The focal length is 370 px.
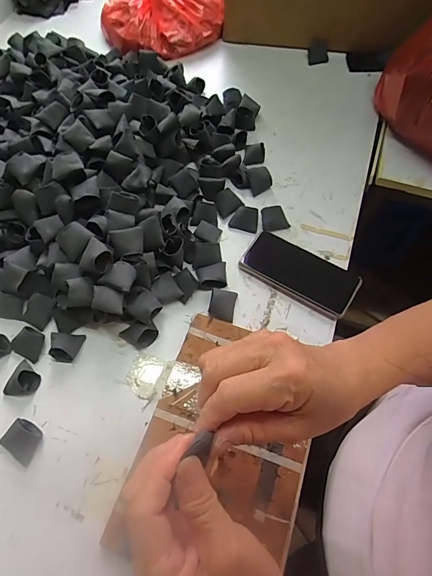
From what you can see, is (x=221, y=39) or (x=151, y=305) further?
(x=221, y=39)

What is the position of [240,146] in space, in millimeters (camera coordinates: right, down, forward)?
(43, -252, 657)

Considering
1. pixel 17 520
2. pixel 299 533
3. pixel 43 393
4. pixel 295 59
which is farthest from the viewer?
pixel 295 59

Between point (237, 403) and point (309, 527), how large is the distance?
41.9 cm

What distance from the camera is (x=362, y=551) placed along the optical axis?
343 mm

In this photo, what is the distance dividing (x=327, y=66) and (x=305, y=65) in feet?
0.147

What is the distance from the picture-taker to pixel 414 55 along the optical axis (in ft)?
1.842

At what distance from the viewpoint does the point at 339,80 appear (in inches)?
29.16

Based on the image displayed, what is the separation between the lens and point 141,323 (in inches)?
19.05

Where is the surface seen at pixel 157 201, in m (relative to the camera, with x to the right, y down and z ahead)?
(-0.097, -0.143, 0.608)

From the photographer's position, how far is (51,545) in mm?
386

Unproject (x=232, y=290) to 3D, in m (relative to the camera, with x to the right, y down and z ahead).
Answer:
(0.023, 0.004, 0.525)

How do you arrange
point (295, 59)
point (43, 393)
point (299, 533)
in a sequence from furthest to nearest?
1. point (295, 59)
2. point (299, 533)
3. point (43, 393)

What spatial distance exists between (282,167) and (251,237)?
0.157 meters

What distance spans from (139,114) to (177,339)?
389mm

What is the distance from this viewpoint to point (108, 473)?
1.375 feet

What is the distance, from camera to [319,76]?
74.4 centimetres

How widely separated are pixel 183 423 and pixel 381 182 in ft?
1.629

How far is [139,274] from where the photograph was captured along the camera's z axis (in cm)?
49.0

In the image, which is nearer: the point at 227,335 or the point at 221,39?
the point at 227,335

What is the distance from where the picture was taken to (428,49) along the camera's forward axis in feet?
1.770

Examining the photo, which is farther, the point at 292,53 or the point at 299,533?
the point at 292,53

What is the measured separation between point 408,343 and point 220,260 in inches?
11.73
